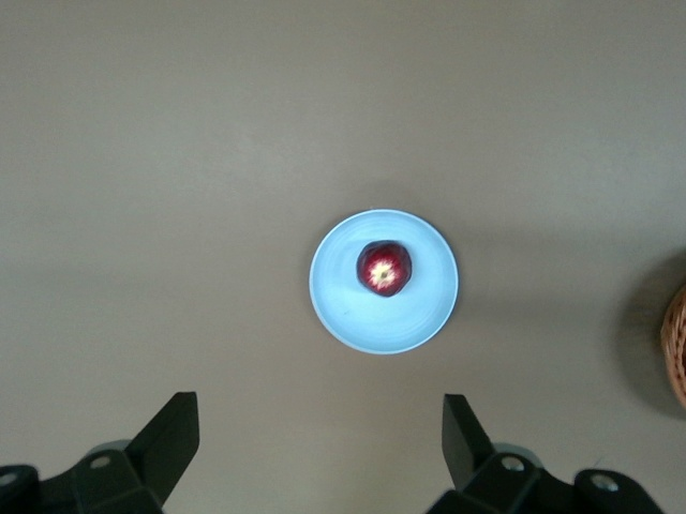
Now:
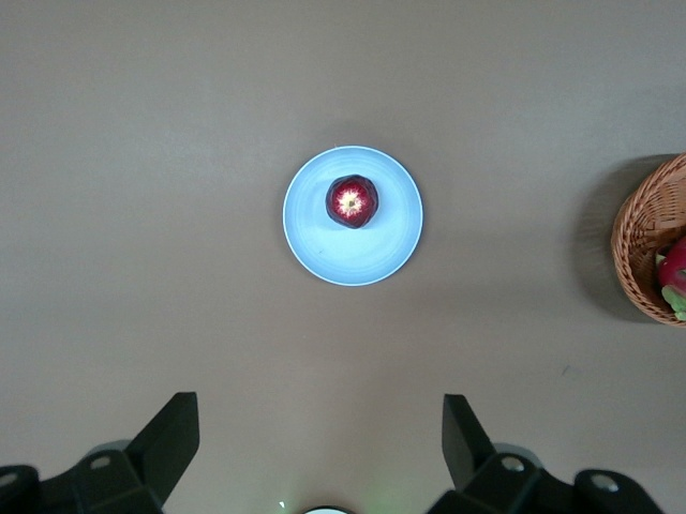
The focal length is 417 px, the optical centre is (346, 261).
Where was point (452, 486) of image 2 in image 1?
on the gripper
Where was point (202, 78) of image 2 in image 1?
[238, 125]
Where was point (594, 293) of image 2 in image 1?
[636, 384]
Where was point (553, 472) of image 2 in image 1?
on the gripper
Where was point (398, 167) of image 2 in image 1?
[435, 235]
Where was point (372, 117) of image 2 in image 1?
[412, 179]
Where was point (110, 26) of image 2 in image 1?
[152, 67]
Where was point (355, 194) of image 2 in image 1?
[388, 265]
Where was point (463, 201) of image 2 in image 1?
[502, 274]
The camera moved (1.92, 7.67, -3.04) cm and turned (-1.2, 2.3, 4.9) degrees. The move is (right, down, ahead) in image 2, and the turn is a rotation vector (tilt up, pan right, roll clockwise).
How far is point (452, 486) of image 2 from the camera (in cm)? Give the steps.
In image 1: it moves with the camera, so can't triangulate
Depth by eye ≈ 70.1 cm
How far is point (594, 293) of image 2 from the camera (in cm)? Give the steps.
In image 1: (636, 384)
Lens distortion: small
With the camera's turn undone = (636, 384) rotated by (1.2, -2.3, -4.9) degrees = (619, 348)
Shift in y = 348 − 293 = 55 px
Pixels from centre = 348 − 261 = 87 px
Depth = (focal length × move down − pixels from centre × move ahead) ÷ shift = (417 × 7.67 − 87 × (-3.04)) ÷ 55 = (3198.39 − (-264.48)) ÷ 55 = 3462.87 ÷ 55 = 63.0 cm
